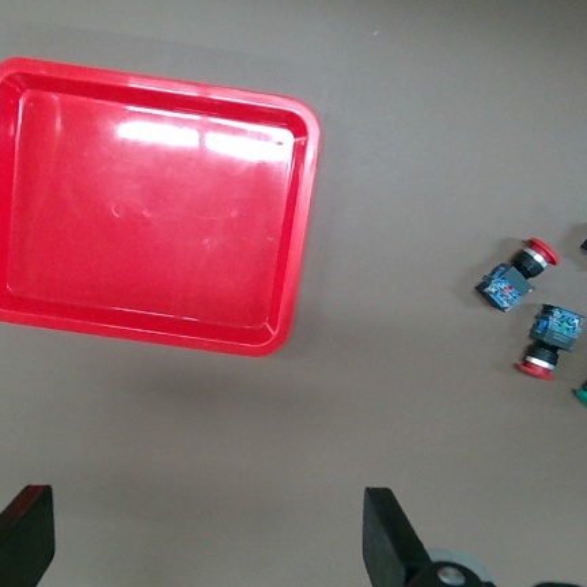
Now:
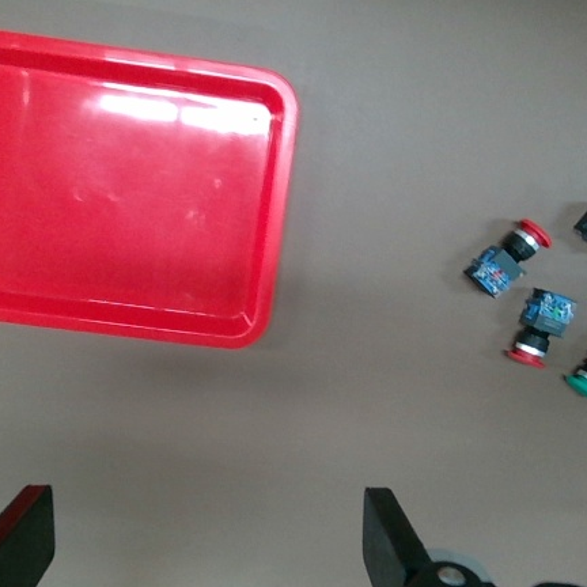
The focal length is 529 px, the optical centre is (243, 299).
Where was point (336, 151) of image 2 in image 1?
[354, 173]
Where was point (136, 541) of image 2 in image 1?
[158, 544]
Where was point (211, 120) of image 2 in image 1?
[239, 143]
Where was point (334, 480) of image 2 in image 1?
[351, 487]
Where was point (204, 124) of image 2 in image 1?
[233, 147]
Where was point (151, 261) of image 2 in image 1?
[180, 273]
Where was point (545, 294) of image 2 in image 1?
[554, 309]
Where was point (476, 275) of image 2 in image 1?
[487, 290]
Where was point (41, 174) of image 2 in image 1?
[81, 191]
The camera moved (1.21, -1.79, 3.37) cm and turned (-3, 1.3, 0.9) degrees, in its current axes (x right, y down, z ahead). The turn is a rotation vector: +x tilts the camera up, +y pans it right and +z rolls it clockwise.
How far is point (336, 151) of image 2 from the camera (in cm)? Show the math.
In image 1: (354, 173)
Lens distortion: small
With the camera's turn undone = (354, 173) rotated by (3, -1.3, -0.9) degrees = (341, 142)
Shift in y = 142 - 151 = -9 px, too small to triangulate
Estimated depth ~ 51.5 cm
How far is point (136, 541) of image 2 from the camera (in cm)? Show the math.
In image 1: (158, 544)
Lens distortion: small
With the camera's turn undone = (158, 544) rotated by (3, -1.3, -0.9) degrees = (151, 513)
Shift in y = 513 - 541 = -28 px
Pixels from centre = 513 - 299 = 214 px
Depth = (focal length * move down - pixels from centre * move ahead) / shift = (529 * (-1.79) - 214 * 3.37) / (-28) = (-946.91 - 721.18) / (-28) = -1668.09 / (-28) = 59.6 cm
